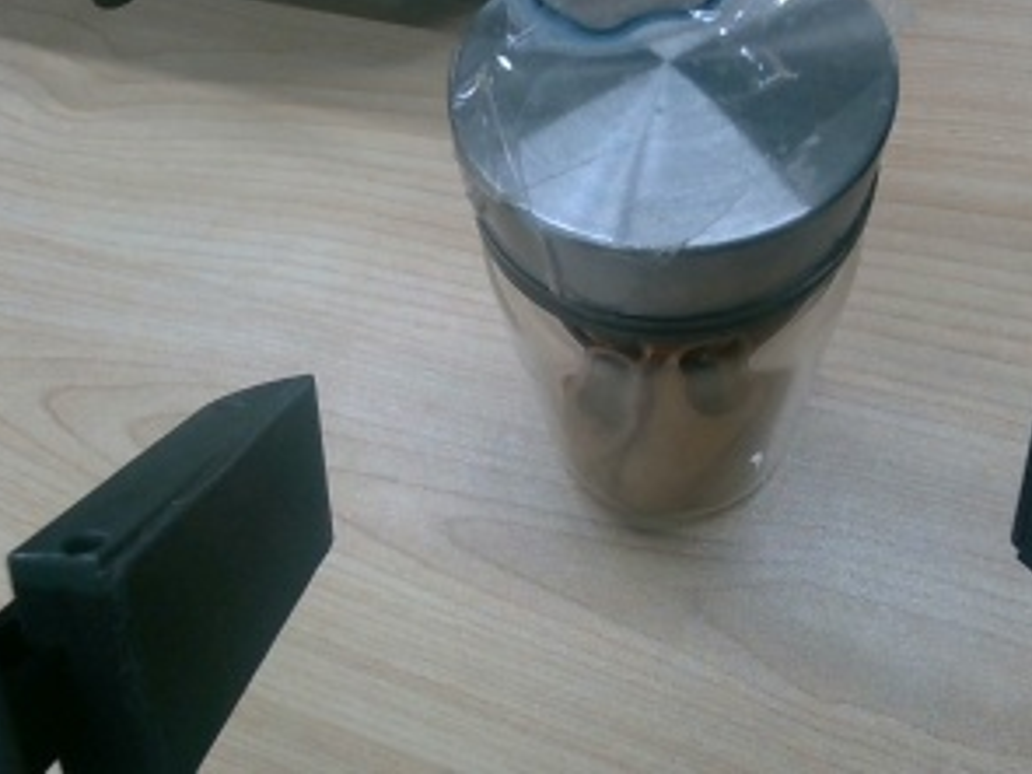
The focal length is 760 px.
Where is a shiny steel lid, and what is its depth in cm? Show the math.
Location: (673, 75)
Opposite edges: (456, 129), (886, 129)
Span in pixels = 886 − 456 = 430 px
Actual span ≈ 4.6 cm
Depth = focal length × actual span ÷ span in pixels = 760 × 4.6 ÷ 430 = 8.1 cm
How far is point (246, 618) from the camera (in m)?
0.075
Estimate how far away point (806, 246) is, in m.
0.081
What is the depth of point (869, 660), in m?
0.148
